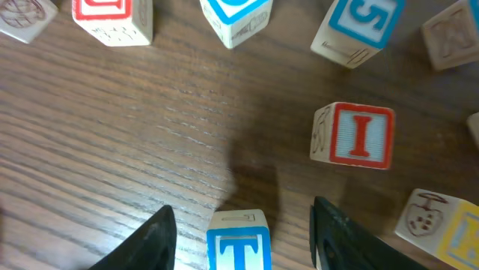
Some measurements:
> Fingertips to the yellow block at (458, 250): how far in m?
0.11
